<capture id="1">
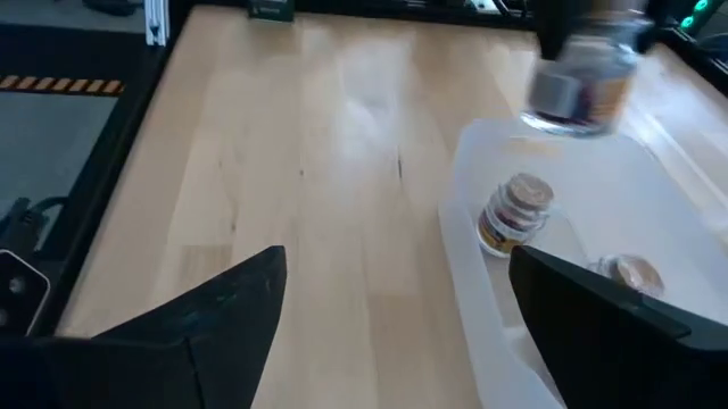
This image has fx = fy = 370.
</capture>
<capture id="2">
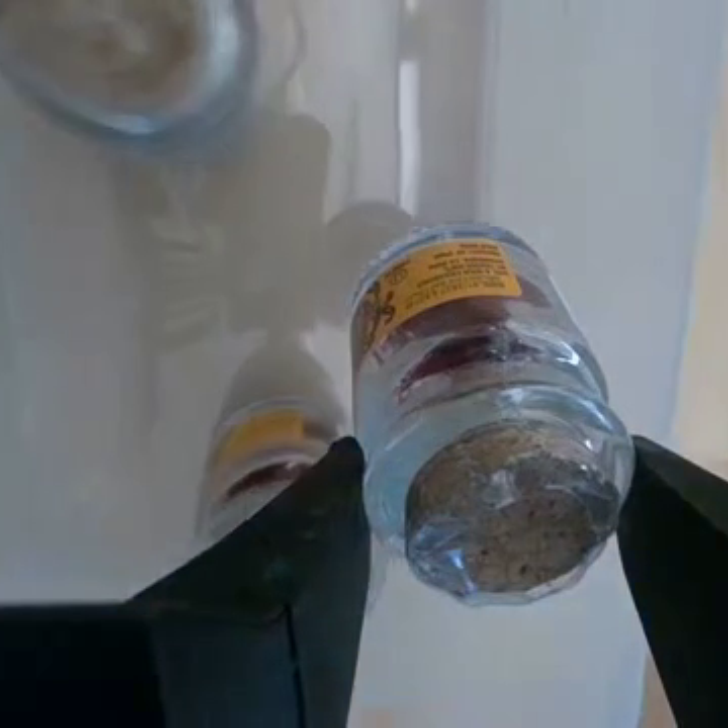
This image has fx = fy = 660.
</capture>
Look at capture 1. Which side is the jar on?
right
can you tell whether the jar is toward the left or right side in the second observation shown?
right
